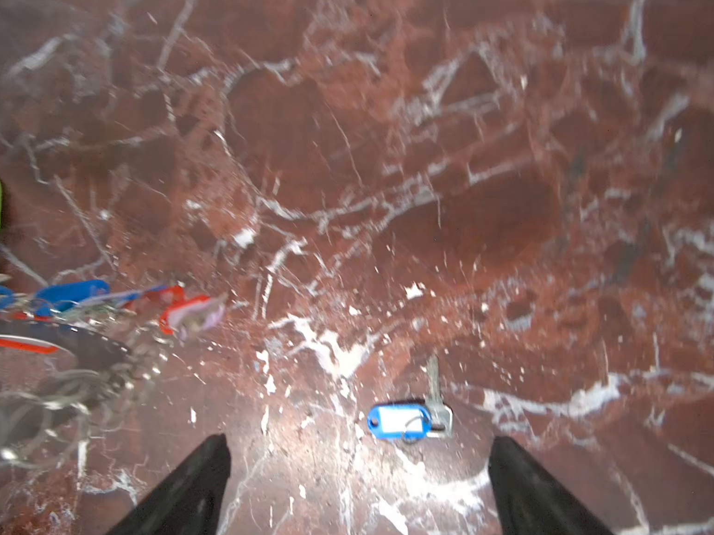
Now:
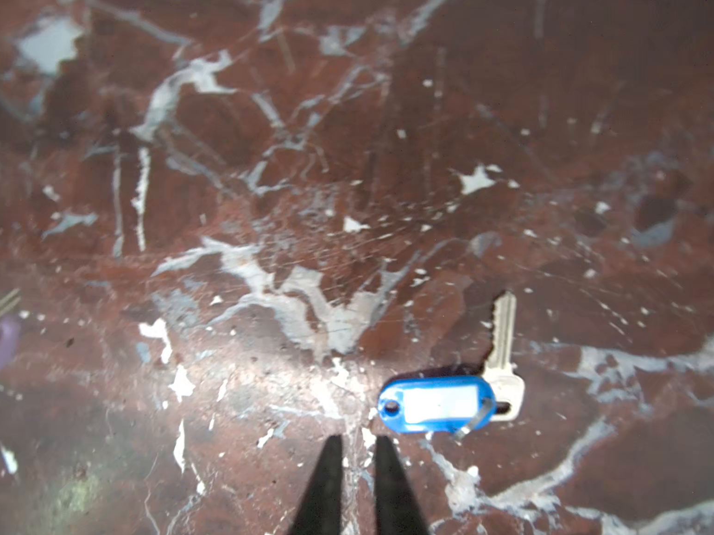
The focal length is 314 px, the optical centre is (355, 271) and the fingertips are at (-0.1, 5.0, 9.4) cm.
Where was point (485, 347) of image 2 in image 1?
[423, 382]
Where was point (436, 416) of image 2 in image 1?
[399, 430]
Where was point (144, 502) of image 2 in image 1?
[245, 449]
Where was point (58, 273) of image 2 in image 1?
[230, 326]
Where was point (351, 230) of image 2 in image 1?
[353, 313]
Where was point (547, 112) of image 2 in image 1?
[447, 259]
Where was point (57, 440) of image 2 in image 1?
[214, 408]
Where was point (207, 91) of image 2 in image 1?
[297, 253]
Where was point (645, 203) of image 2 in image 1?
[510, 306]
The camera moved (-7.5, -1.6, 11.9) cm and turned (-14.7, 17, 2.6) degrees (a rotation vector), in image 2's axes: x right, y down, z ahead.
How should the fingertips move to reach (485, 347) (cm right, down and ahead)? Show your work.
Match in image 1: (423, 382)
Lens distortion: small
With the camera's turn undone = (423, 382) rotated by (14.7, -17, -2.6) degrees = (330, 295)
Shift in x = 330 - 485 = -155 px
Pixels from centre = 330 - 355 = -25 px
Depth = (focal length * move right - pixels from centre * move ahead) / shift = (314 * (-7.5) - (-25) * 11.9) / (-155) = (-2355 - (-297.5)) / (-155) = -2057.5 / (-155) = 13.3 cm
Right of the camera ~ 5.5 cm
Down from the camera ~ 3.0 cm
From the fingertips = (right, down, depth) - fingertips = (5.5, 3.0, 13.3) - (-0.1, 5.0, 9.4) = (5.6, -2.0, 3.9) cm
Between the fingers? no
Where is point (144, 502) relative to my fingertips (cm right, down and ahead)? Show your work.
Match in image 1: (245, 449)
Lens distortion: small
With the camera's turn undone = (245, 449) rotated by (14.7, -17, -2.6) degrees = (152, 379)
Shift in y = 379 - 502 = -123 px
Pixels from centre = 379 - 271 = 108 px
Depth = (focal length * move down - pixels from centre * move ahead) / shift = (314 * (-1.6) - 108 * 11.9) / (-123) = (-502.4 - 1285.2) / (-123) = -1787.6 / (-123) = 14.5 cm
Right of the camera ~ -9.7 cm
Down from the camera ~ 10.0 cm
From the fingertips = (right, down, depth) - fingertips = (-9.7, 10.0, 14.5) - (-0.1, 5.0, 9.4) = (-9.6, 5.0, 5.1) cm
Between the fingers? no
